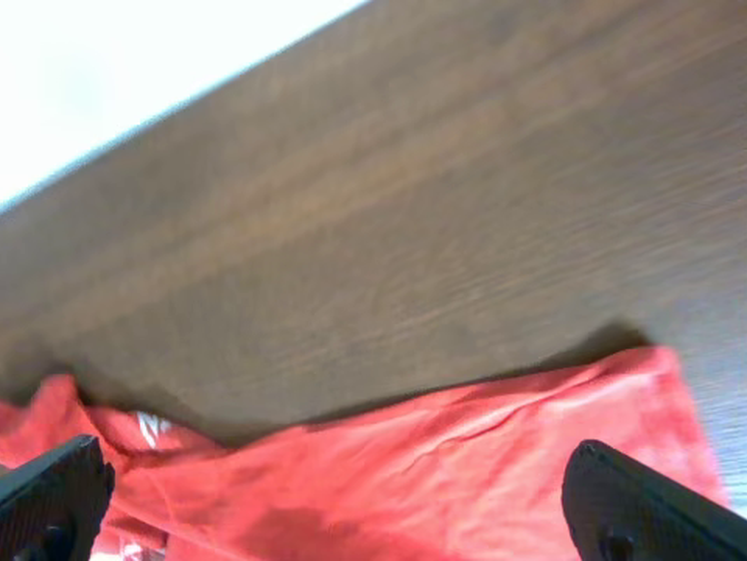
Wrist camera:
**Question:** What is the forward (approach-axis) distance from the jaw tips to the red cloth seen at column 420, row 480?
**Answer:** 0.20m

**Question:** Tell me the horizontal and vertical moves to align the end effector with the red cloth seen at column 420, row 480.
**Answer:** Right by 0.06m; down by 0.21m

